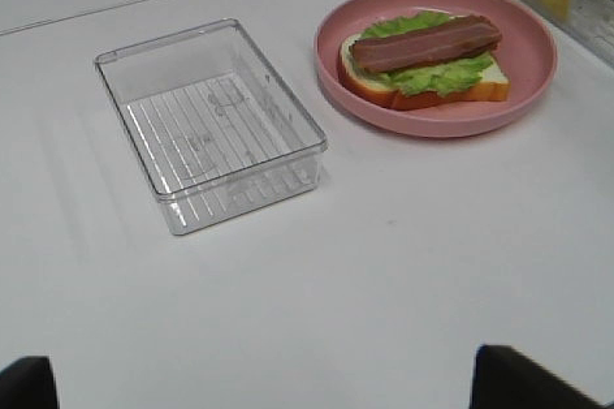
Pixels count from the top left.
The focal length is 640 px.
Lengthwise, the bacon strip @ (465, 37) comes in at around 13.3 cm.
The lettuce @ (457, 76) appears at a camera distance of 54.7 cm.
The estimated depth of the plate @ (526, 54) from the camera is 58.1 cm.
